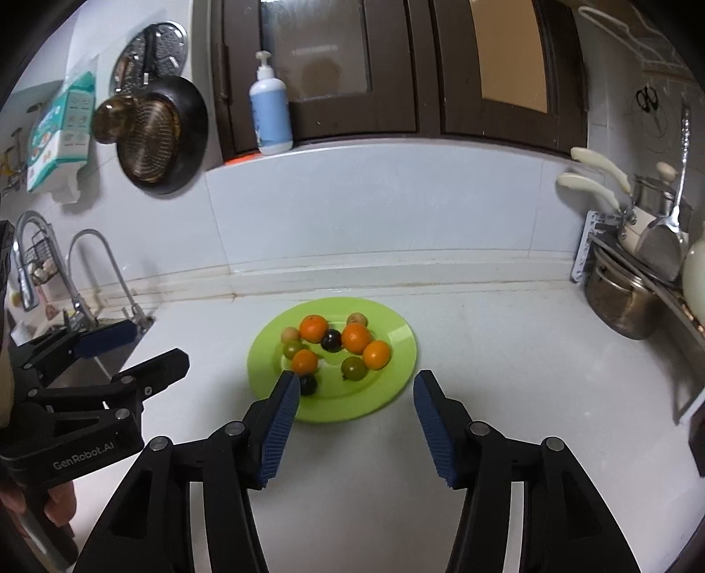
### Tallying items from right to left across the image, does the soap bottle seen at (268, 92) get tallied before the tap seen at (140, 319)?
A. no
B. yes
B. yes

### Pushing it toward the image centre, which direction does the tap go: right or left?
A. right
B. left
A. right

